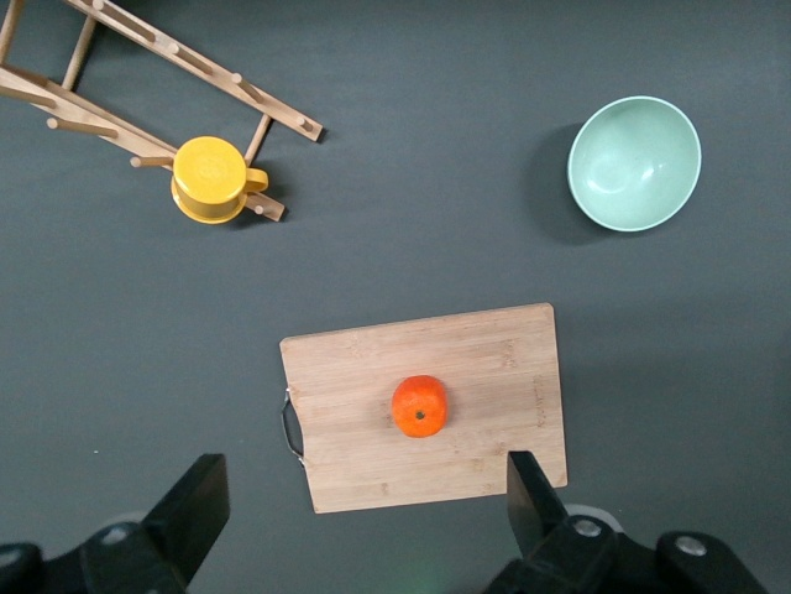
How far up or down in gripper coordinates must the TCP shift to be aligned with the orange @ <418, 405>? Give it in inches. Down by 3.3in
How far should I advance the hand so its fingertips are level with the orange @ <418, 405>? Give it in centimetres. 36.4cm
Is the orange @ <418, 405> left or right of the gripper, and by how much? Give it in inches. Right by 1.2in
